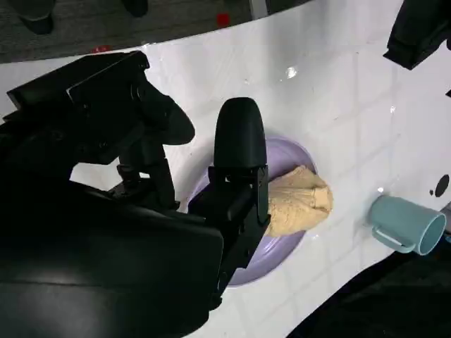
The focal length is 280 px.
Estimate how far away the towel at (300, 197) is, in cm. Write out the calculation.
Physical size ≈ 8.6 cm
Endpoints: (298, 231), (302, 165)
Size in pixels = sqrt((302 - 298)^2 + (231 - 165)^2) = 66 px
Depth = focal length * physical size / size in pixels = 280 * 8.6 / 66 = 36.5 cm
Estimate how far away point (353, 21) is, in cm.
36.1
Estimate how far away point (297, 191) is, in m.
0.34
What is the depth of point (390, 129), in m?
0.48
